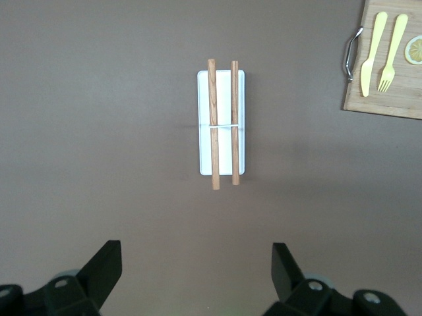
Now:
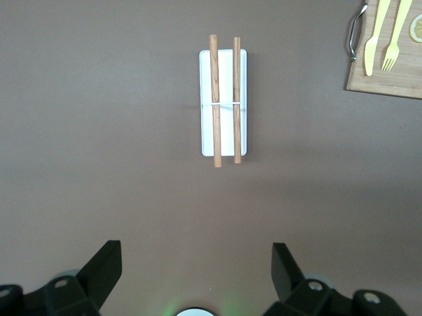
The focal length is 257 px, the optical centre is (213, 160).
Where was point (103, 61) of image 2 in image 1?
[102, 81]
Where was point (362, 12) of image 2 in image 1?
[357, 34]
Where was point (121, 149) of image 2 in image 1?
[119, 167]
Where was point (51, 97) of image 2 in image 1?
[49, 115]
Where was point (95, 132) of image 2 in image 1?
[93, 151]
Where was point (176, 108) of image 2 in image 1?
[174, 127]
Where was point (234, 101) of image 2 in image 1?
[232, 123]
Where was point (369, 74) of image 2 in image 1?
[366, 94]
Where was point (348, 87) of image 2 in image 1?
[345, 107]
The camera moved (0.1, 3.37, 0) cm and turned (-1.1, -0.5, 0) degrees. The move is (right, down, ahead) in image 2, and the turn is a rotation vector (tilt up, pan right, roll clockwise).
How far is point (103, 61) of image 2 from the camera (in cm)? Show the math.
Same point in image 1: (102, 81)
Lens distortion: small
With the camera's turn undone = (102, 81) rotated by (1.1, 0.5, 0) degrees = (104, 76)
Parallax in y = 76 − 61 = 15 px
Pixels from centre = 76 − 160 = -84 px
Depth = (focal length × move down − pixels from centre × move ahead) ÷ parallax = (257 × 3.37 − (-84) × 0) ÷ 15 = (866.09 − 0) ÷ 15 = 866.09 ÷ 15 = 57.7 cm
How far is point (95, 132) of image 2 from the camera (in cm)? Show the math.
Same point in image 1: (93, 151)
Lens distortion: small
With the camera's turn undone = (93, 151) rotated by (1.1, 0.5, 0) degrees = (96, 146)
Parallax in y = 146 − 132 = 14 px
Pixels from centre = 146 − 160 = -14 px
Depth = (focal length × move down − pixels from centre × move ahead) ÷ parallax = (257 × 3.37 − (-14) × 0) ÷ 14 = (866.09 − 0) ÷ 14 = 866.09 ÷ 14 = 61.9 cm
